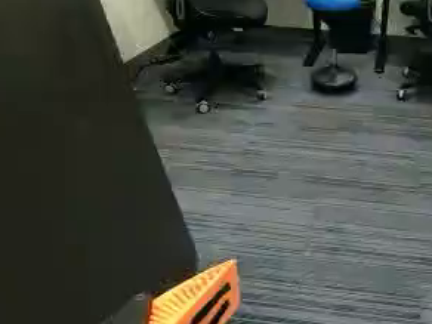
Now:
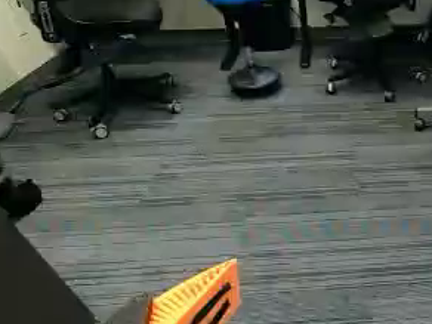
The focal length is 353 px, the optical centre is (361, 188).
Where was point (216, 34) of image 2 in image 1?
[305, 33]
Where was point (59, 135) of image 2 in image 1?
[167, 105]
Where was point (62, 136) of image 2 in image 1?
[169, 107]
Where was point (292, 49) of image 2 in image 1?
[369, 54]
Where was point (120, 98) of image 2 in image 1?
[222, 81]
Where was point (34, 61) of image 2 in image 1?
[153, 39]
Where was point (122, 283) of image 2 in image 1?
[216, 233]
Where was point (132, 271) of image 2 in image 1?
[224, 225]
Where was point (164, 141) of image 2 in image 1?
[254, 122]
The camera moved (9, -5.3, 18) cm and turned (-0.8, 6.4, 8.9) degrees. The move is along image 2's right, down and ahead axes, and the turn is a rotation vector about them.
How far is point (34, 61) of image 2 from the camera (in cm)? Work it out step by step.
In image 1: (153, 39)
Lens distortion: too large to triangulate
Estimated depth ≈ 222.3 cm
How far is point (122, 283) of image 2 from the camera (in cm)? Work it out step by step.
In image 1: (216, 233)
Lens distortion: small
Without the rotation = (216, 233) rotated by (0.8, -6.4, -8.9) degrees = (177, 256)
Parallax in x = 177 - 122 = 55 px
Pixels from centre = 177 - 361 = -184 px
Depth = (focal length × move right - pixels from centre × move ahead) / parallax = (353 × 9 - (-184) × 18) / 55 = (3177 - (-3312)) / 55 = 6489 / 55 = 118.0 cm
